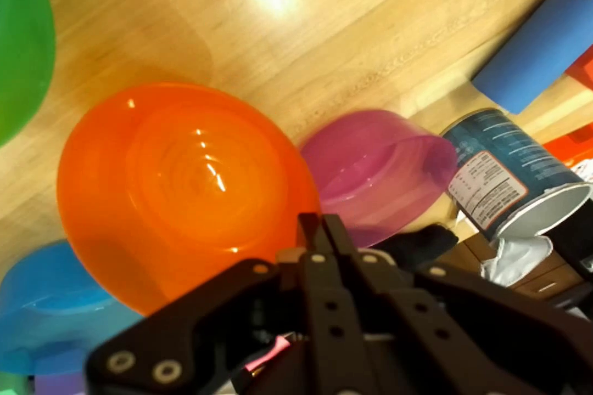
### From the camera's view, compared with the can near (518, 192), is the orange bowl near (186, 187) right or left?
a. right b. left
b

### Is the can near (518, 192) too wide for fingers limited to a 4 cm opening?
a. No b. Yes
b

### If the robot picked up the blue cylinder near (559, 32), which way would it have to carry it in the image to reach the can near (518, 192), down or up?
a. down b. up
a

### in this photo, which way does the blue cylinder near (559, 32) have to slide to end up at the orange bowl near (186, 187): right or left?
a. right b. left
b

### In the wrist camera's frame, what's the left/right, up/down and forward/back translation from the can near (518, 192) to the translucent pink plastic bowl near (381, 163)?
a. 8.0 cm right, 2.3 cm up, 4.0 cm forward b. 8.0 cm right, 2.3 cm down, 4.0 cm forward c. 8.0 cm left, 2.3 cm up, 4.0 cm forward d. 8.0 cm left, 2.3 cm down, 4.0 cm forward
c

### To get the translucent pink plastic bowl near (381, 163) over to the orange bowl near (186, 187), would it have to move closer to the camera or farther from the camera?
a. closer b. farther
a

